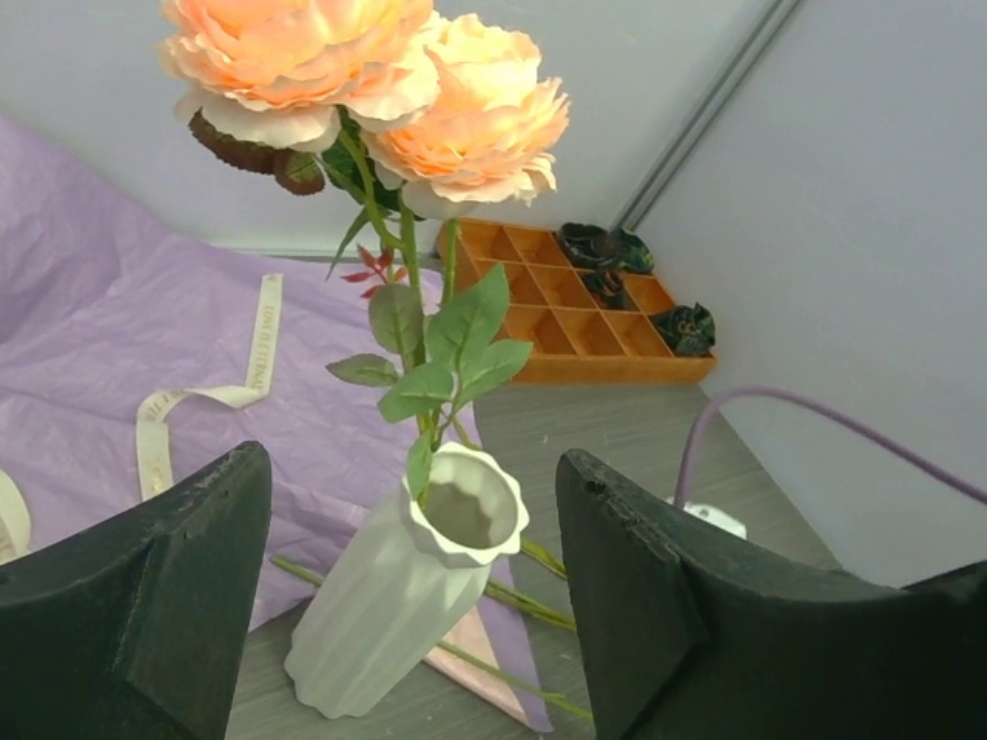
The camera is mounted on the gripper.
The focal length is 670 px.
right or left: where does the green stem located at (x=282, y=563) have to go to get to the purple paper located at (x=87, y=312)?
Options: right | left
left
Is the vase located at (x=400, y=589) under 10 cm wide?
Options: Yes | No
Yes
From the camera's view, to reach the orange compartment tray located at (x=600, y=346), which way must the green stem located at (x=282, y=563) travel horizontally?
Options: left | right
right
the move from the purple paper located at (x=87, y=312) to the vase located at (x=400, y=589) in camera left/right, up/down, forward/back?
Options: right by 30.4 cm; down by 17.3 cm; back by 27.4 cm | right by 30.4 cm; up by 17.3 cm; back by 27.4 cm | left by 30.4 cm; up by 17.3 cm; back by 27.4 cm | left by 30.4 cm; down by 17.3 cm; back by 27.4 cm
right by 30.4 cm; down by 17.3 cm; back by 27.4 cm
